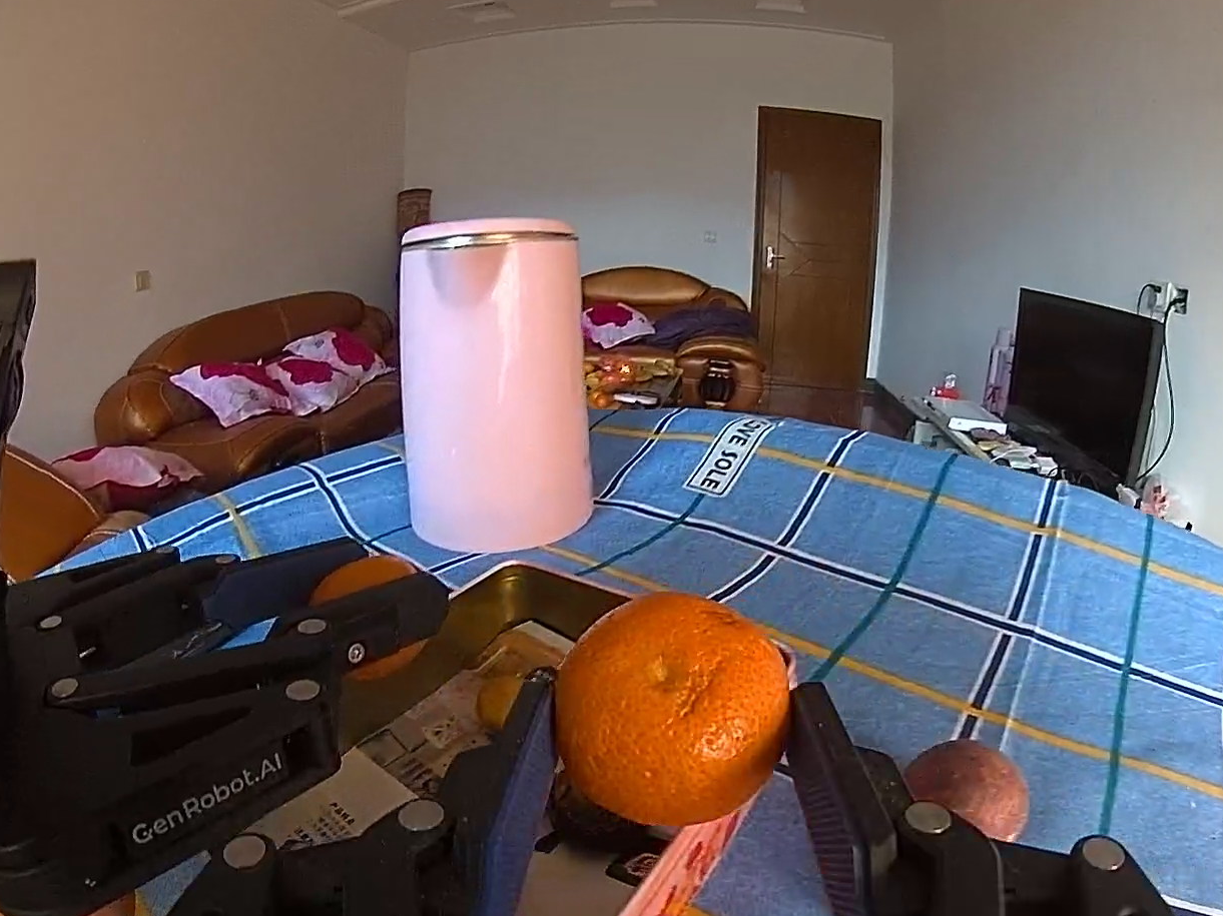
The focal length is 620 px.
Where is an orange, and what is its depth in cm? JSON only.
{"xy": [674, 691], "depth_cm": 10.3}
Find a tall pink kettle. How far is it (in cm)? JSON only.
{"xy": [491, 293], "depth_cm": 33.2}
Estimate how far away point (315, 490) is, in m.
0.42
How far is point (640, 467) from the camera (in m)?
0.49
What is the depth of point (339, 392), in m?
2.31
